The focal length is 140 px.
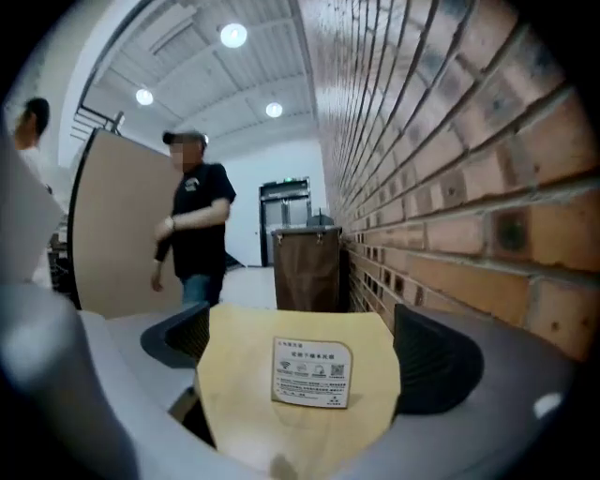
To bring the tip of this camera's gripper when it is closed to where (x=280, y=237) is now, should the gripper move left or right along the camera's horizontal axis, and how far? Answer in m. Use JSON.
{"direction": "left", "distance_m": 0.095}

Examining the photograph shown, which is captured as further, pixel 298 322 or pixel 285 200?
pixel 285 200

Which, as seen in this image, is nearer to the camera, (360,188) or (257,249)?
(360,188)

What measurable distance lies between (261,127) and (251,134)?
42.4cm

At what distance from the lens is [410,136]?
0.190 meters

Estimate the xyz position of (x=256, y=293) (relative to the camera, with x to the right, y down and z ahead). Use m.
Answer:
(-0.785, 1.047, 2.441)

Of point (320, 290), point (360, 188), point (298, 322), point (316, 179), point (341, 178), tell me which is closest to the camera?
point (298, 322)

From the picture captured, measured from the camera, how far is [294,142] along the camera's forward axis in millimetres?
4222

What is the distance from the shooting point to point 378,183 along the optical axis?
1.265ft

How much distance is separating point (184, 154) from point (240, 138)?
533.7 cm

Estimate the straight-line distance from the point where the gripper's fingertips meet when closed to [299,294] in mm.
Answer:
698

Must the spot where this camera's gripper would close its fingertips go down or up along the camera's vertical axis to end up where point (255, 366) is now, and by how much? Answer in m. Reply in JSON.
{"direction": "down", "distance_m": 0.216}

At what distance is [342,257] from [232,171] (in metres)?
5.094

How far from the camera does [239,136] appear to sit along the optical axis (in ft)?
14.762

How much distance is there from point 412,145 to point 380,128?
0.159 m

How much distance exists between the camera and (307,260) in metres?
0.751

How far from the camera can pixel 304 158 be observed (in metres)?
4.189

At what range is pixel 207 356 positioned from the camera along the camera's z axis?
23.6 cm

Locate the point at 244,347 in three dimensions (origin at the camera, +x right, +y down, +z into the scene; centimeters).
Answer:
(-13.5, 27.1, 28.3)

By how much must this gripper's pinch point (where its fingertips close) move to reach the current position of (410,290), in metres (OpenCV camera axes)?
(0.239, 0.058, 0.134)

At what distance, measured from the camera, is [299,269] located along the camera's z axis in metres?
0.760

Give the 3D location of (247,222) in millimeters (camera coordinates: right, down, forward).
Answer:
(-1731, -482, 4531)

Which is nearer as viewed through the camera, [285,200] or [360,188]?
[360,188]

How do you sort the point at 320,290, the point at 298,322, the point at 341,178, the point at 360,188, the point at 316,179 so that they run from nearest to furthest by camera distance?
the point at 298,322, the point at 360,188, the point at 320,290, the point at 341,178, the point at 316,179

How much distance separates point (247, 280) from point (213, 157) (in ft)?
16.206

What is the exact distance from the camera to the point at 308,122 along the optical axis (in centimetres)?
412.1

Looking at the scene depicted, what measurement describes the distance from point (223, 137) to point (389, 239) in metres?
6.716
